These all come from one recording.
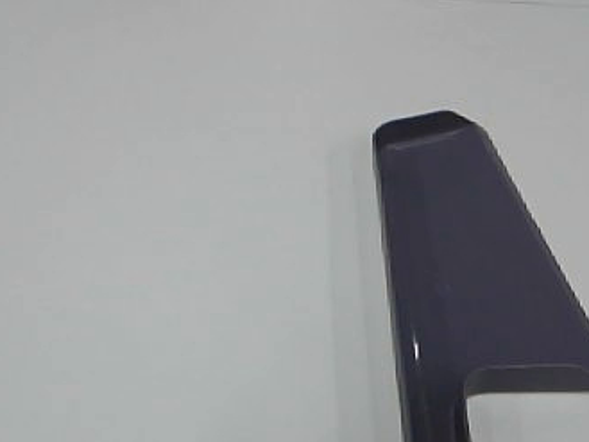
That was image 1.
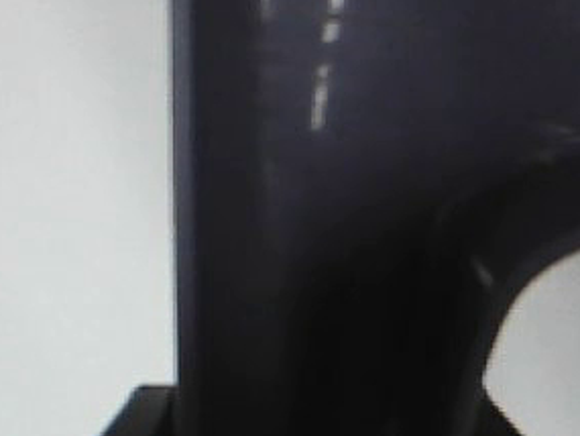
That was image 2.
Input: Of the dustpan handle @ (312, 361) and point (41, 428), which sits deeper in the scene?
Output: point (41, 428)
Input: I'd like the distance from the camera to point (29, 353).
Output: 235 millimetres
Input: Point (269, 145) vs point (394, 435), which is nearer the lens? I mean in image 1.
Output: point (394, 435)
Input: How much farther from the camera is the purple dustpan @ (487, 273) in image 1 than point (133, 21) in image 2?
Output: 263 millimetres
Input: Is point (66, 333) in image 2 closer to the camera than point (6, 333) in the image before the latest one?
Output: yes
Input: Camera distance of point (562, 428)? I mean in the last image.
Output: 212 millimetres
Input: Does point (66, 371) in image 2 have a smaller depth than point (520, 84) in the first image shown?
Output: yes
